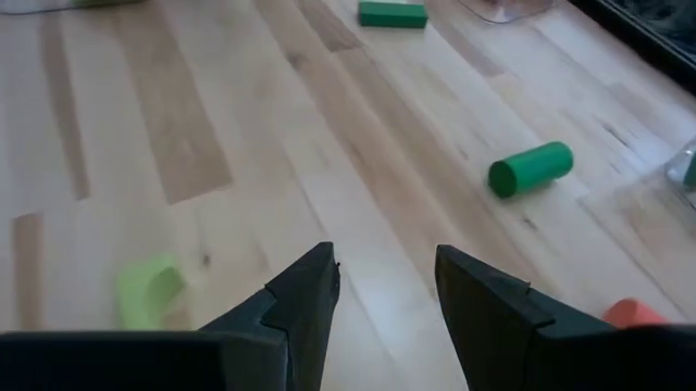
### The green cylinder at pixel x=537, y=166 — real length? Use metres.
0.07

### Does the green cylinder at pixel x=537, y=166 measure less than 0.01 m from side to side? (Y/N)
N

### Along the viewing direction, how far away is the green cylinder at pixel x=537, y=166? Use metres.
0.26

